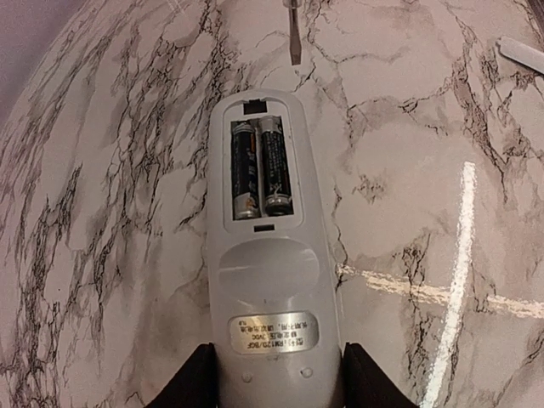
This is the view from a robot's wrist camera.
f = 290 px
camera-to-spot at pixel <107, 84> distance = 24.0 centimeters
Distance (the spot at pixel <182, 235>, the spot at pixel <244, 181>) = 8.1 centimeters
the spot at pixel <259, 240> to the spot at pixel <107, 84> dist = 26.2 centimeters
